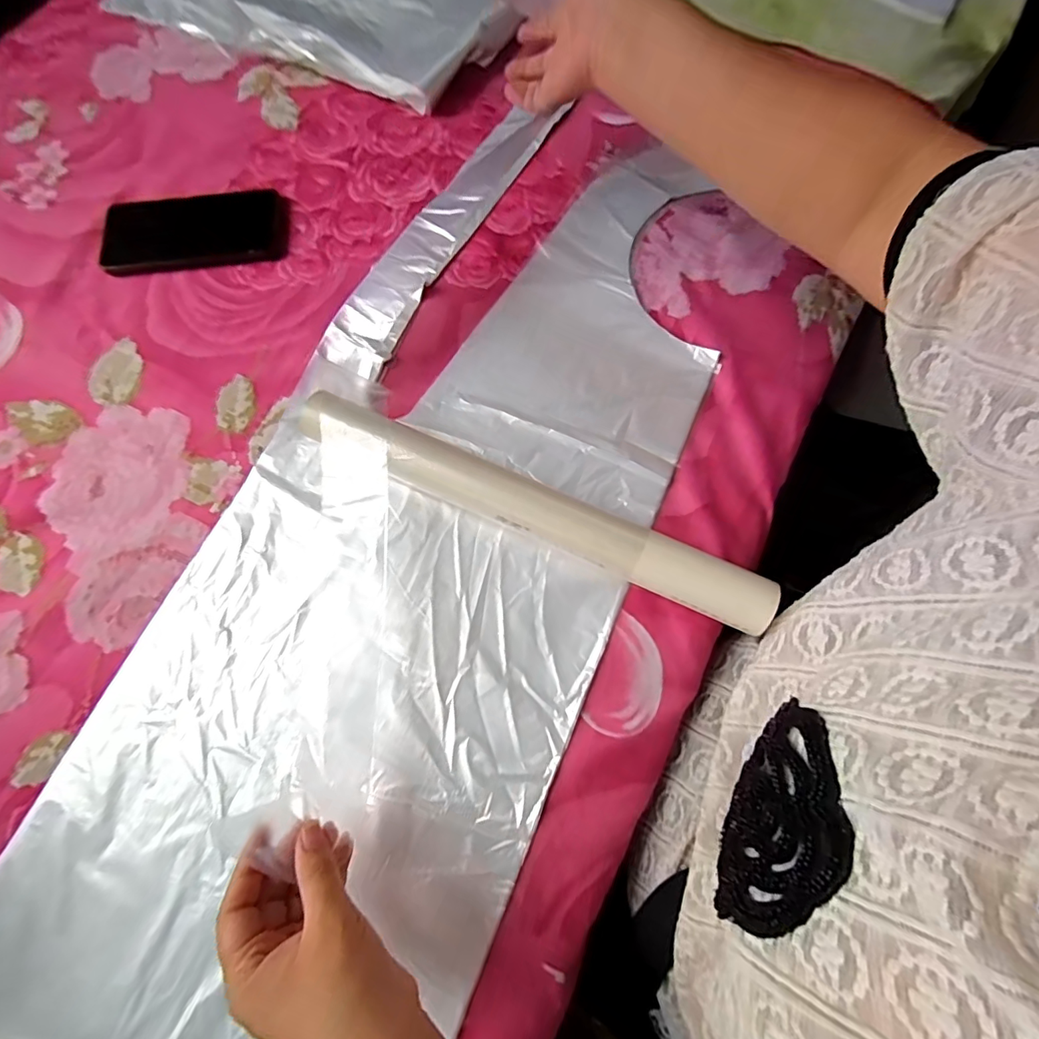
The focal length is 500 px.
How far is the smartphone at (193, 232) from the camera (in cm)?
46.7
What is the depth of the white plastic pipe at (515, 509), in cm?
36.4
